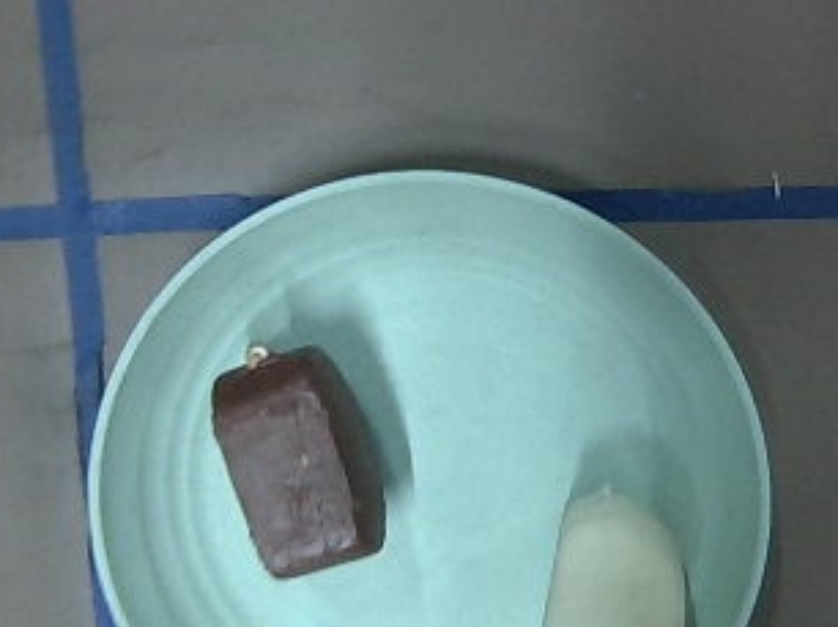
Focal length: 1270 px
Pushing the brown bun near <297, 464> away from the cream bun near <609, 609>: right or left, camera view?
left
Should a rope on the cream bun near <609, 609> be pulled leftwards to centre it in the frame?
yes
